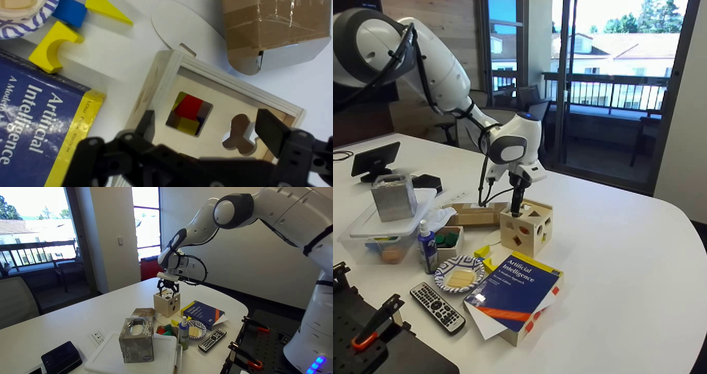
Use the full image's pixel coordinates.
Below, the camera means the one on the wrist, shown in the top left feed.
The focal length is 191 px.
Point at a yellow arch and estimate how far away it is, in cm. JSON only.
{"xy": [53, 46], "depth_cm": 24.5}
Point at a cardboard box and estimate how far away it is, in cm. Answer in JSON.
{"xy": [276, 23], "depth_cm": 25.0}
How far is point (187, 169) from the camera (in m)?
0.081
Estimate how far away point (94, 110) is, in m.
0.240
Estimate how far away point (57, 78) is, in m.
0.241
